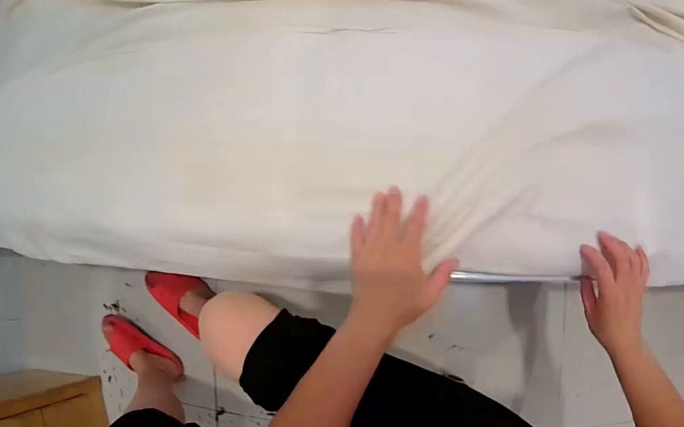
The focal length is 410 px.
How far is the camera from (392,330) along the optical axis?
41.3 centimetres

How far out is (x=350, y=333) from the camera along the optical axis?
416mm

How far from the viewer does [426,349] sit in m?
0.849

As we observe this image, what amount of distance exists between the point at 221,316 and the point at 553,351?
729 millimetres

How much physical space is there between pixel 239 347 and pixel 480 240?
31.5cm

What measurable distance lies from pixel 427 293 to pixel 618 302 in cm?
24.0

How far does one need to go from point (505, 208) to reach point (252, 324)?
33.1 cm

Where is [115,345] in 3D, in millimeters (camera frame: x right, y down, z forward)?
(-565, 307, 859)

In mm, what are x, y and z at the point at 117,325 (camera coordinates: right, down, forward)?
(-555, 259, 870)

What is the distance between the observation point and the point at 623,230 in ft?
1.476

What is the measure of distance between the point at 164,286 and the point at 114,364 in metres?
0.325

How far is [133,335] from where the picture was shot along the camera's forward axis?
0.874 metres

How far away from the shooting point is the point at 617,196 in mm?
452

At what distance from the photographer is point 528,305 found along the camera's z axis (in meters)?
0.833

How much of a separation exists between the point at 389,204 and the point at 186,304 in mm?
592

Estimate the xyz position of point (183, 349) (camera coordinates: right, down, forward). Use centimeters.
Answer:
(-39.6, 31.9, 91.4)

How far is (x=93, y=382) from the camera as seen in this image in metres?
0.894

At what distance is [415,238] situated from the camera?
461 mm
